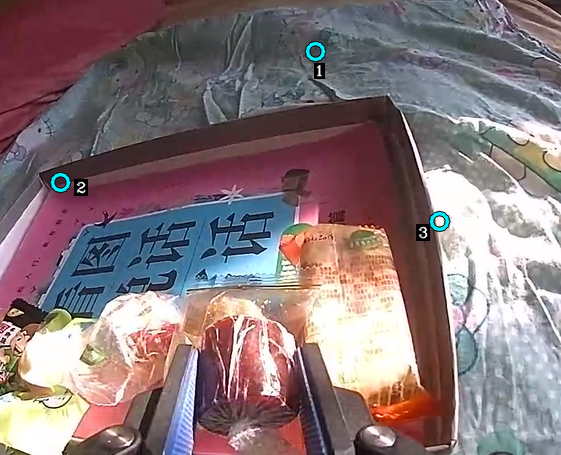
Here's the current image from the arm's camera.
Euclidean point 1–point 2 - 32.6cm.
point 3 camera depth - 21.2cm.
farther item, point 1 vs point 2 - Point 1.
